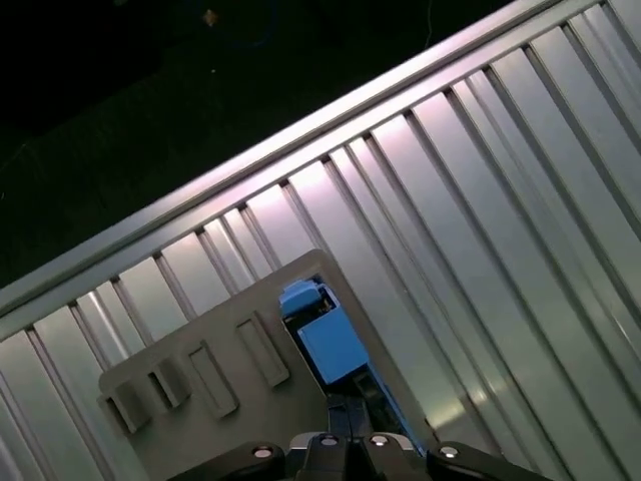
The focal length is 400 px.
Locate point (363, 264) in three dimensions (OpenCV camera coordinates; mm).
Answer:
(34, 15, 324)

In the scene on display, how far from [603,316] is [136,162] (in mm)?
1131

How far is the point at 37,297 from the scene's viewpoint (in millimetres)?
321

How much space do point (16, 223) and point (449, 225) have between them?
4.082 ft

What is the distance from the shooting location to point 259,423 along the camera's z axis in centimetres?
30.7

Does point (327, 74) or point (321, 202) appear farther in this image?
point (327, 74)

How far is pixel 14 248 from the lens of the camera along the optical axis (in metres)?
1.106

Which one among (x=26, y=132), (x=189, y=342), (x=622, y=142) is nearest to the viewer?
(x=189, y=342)

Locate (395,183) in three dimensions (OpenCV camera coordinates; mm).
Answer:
(62, -51, 330)

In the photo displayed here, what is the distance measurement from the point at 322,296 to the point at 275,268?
0.161m

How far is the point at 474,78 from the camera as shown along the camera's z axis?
334 millimetres

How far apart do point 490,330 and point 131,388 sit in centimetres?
28.6

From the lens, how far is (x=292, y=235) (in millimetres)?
324

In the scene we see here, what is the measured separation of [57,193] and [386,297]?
1139 millimetres

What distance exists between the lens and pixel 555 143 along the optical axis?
1.086 feet

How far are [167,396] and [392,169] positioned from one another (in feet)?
0.815

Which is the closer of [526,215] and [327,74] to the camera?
[526,215]

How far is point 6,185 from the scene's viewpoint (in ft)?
3.645

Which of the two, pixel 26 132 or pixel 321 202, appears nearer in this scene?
pixel 321 202

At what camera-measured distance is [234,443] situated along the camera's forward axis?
1.006 feet

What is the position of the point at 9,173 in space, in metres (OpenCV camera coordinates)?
(-0.885, -0.203, 1.112)

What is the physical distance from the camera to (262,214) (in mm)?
325

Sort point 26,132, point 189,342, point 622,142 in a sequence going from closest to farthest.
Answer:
point 189,342, point 622,142, point 26,132
